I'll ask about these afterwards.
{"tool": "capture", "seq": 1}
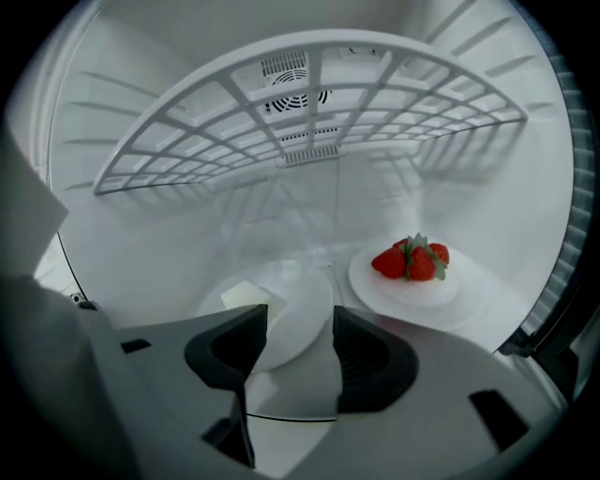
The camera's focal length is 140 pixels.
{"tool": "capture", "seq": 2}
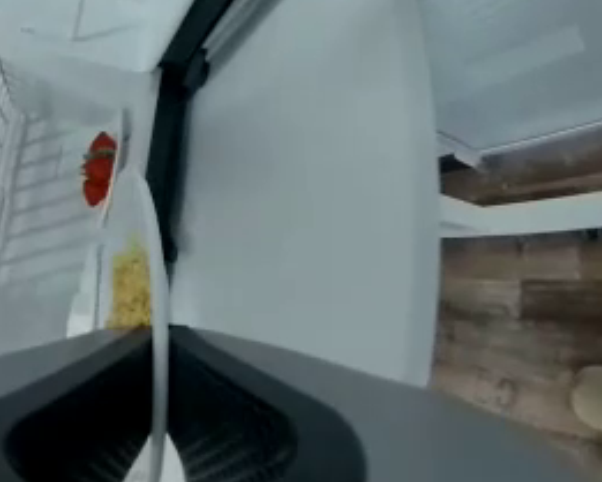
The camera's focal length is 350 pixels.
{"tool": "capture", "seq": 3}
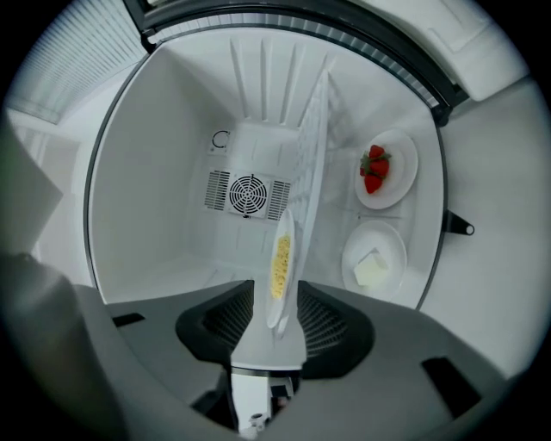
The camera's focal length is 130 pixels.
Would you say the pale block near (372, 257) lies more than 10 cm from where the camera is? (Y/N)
Y
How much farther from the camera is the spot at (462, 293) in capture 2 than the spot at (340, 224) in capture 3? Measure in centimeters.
61.1 cm
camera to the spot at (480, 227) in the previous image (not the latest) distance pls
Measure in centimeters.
76.0 cm
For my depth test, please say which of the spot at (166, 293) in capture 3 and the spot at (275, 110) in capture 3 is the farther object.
the spot at (275, 110) in capture 3
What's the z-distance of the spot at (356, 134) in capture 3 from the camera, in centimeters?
22.7 cm
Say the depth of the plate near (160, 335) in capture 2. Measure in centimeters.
9.9 cm
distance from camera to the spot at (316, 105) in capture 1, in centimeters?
7.0 cm
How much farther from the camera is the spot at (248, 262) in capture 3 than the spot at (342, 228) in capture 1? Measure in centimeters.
7.1 cm
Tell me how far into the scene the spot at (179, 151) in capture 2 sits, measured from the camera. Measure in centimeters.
34.4 cm
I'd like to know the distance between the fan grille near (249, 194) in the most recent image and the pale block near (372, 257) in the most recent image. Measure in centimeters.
25.8 cm
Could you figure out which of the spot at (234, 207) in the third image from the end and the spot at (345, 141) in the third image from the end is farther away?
the spot at (234, 207) in the third image from the end
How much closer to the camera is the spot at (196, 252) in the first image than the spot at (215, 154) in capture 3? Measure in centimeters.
9.6 cm
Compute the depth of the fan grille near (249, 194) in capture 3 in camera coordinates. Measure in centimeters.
26.7 cm
